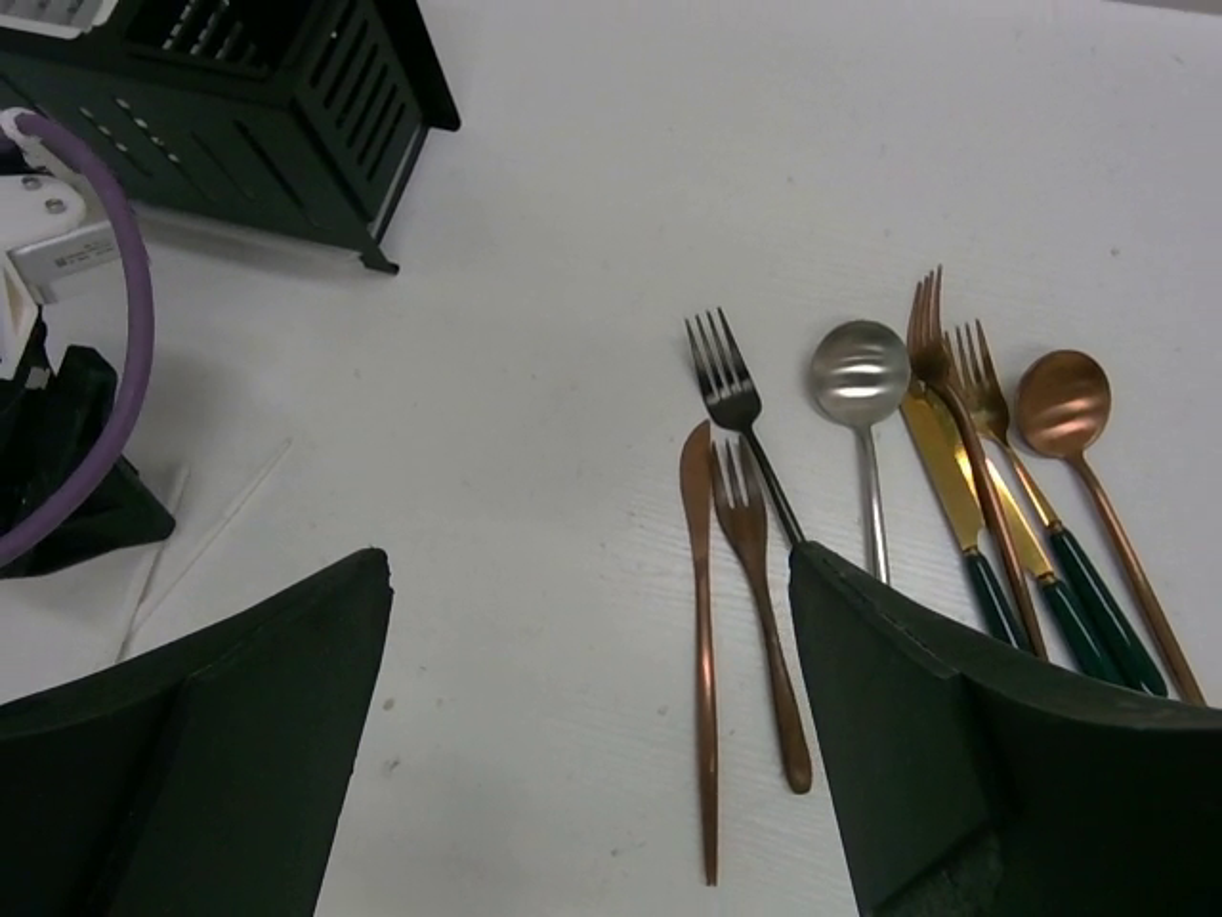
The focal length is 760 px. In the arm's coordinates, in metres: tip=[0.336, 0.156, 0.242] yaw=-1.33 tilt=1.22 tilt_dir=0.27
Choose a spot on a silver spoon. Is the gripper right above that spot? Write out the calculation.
Silver spoon: at (860, 367)
Going straight down, the gripper lands at: (641, 663)
Gap right in the image ≈ 0.109 m
Gap up in the image ≈ 0.134 m
Image right, in the arm's axes = (cos(yaw), sin(yaw)) = (cos(-1.33), sin(-1.33)) = (0.238, -0.971)
Image up, in the arm's axes = (-sin(yaw), cos(yaw)) = (0.971, 0.238)
Move = gap right · image right + gap up · image up = 0.109 · (0.238, -0.971) + 0.134 · (0.971, 0.238) = (0.156, -0.074) m
Target = tip + move = (0.336, 0.156) + (0.156, -0.074) = (0.492, 0.082) m
Distance to move = √(0.156² + (-0.074)²) = 0.173 m
Lined up (within 0.02 m)? 0.173 ≥ 0.02, so no
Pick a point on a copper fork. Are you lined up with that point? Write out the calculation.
Copper fork: at (739, 501)
Going straight down, the gripper lands at: (641, 663)
Gap right in the image ≈ 0.049 m
Gap up in the image ≈ 0.075 m
Image right, in the arm's axes = (cos(yaw), sin(yaw)) = (cos(-1.33), sin(-1.33)) = (0.238, -0.971)
Image up, in the arm's axes = (-sin(yaw), cos(yaw)) = (0.971, 0.238)
Move = gap right · image right + gap up · image up = 0.049 · (0.238, -0.971) + 0.075 · (0.971, 0.238) = (0.084, -0.030) m
Target = tip + move = (0.336, 0.156) + (0.084, -0.030) = (0.420, 0.126) m
Distance to move = √(0.084² + (-0.030)²) = 0.089 m
Lined up (within 0.02 m)? 0.089 ≥ 0.02, so no
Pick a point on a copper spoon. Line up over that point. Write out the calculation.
Copper spoon: at (1062, 405)
Going straight down, the gripper lands at: (641, 663)
Gap right in the image ≈ 0.203 m
Gap up in the image ≈ 0.112 m
Image right, in the arm's axes = (cos(yaw), sin(yaw)) = (cos(-1.33), sin(-1.33)) = (0.238, -0.971)
Image up, in the arm's axes = (-sin(yaw), cos(yaw)) = (0.971, 0.238)
Move = gap right · image right + gap up · image up = 0.203 · (0.238, -0.971) + 0.112 · (0.971, 0.238) = (0.157, -0.170) m
Target = tip + move = (0.336, 0.156) + (0.157, -0.170) = (0.493, -0.014) m
Distance to move = √(0.157² + (-0.170)²) = 0.231 m
Lined up before moving (within 0.02 m)? 0.231 ≥ 0.02, so no
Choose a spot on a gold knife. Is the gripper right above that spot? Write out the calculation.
Gold knife: at (697, 449)
Going straight down, the gripper lands at: (641, 663)
Gap right in the image ≈ 0.031 m
Gap up in the image ≈ 0.104 m
Image right, in the arm's axes = (cos(yaw), sin(yaw)) = (cos(-1.33), sin(-1.33)) = (0.238, -0.971)
Image up, in the arm's axes = (-sin(yaw), cos(yaw)) = (0.971, 0.238)
Move = gap right · image right + gap up · image up = 0.031 · (0.238, -0.971) + 0.104 · (0.971, 0.238) = (0.108, -0.005) m
Target = tip + move = (0.336, 0.156) + (0.108, -0.005) = (0.444, 0.151) m
Distance to move = √(0.108² + (-0.005)²) = 0.108 m
Lined up (within 0.02 m)? 0.108 ≥ 0.02, so no
